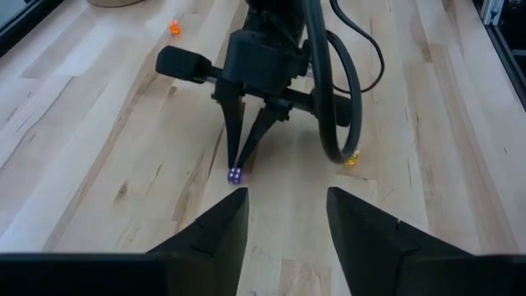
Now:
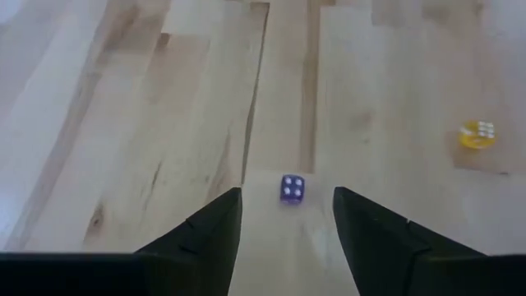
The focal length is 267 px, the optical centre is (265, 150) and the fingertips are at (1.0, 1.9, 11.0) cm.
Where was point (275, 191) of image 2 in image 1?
[226, 178]
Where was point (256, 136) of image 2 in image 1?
[220, 151]
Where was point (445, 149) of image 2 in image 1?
[332, 164]
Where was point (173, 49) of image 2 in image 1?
[177, 97]
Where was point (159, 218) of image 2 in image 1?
[158, 192]
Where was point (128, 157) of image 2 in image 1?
[144, 157]
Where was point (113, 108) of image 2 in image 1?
[138, 129]
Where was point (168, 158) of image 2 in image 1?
[168, 159]
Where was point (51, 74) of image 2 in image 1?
[103, 107]
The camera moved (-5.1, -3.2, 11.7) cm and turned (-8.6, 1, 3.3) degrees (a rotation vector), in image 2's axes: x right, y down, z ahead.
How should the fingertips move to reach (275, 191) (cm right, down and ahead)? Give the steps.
Same point in image 1: (226, 178)
Lens distortion: small
Without the rotation = (226, 178) rotated by (8.6, -1, -3.3) degrees = (222, 140)
Shift in x = 222 − 275 = -53 px
Pixels from centre = 222 − 265 = -43 px
Depth = (focal length × move right − pixels from centre × move ahead) / shift = (267 × (-5.1) − (-43) × 11.7) / (-53) = (-1361.7 − (-503.1)) / (-53) = -858.6 / (-53) = 16.2 cm
Right of the camera = (x − centre x) × depth / focal length = (275 − 265) × 16.2 / 267 = 0.6 cm
Down from the camera = (y − centre y) × depth / focal length = (191 − 150) × 16.2 / 267 = 2.5 cm
Offset = (right, down, depth) − fingertips = (0.6, 2.5, 16.2) − (1.0, 1.9, 11.0) = (-0.4, 0.6, 5.2) cm
Between the fingers? no
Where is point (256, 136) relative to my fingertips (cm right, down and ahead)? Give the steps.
Same point in image 1: (220, 151)
Lens distortion: small
Without the rotation = (220, 151) rotated by (8.6, -1, -3.3) degrees = (214, 113)
Shift in x = 214 − 256 = -42 px
Pixels from centre = 214 − 265 = -51 px
Depth = (focal length × move right − pixels from centre × move ahead) / shift = (267 × (-5.1) − (-51) × 11.7) / (-42) = (-1361.7 − (-596.7)) / (-42) = -765 / (-42) = 18.2 cm
Right of the camera = (x − centre x) × depth / focal length = (256 − 265) × 18.2 / 267 = -0.6 cm
Down from the camera = (y − centre y) × depth / focal length = (136 − 150) × 18.2 / 267 = -1.0 cm
Offset = (right, down, depth) − fingertips = (-0.6, -1.0, 18.2) − (1.0, 1.9, 11.0) = (-1.6, -2.9, 7.2) cm
Between the fingers? no
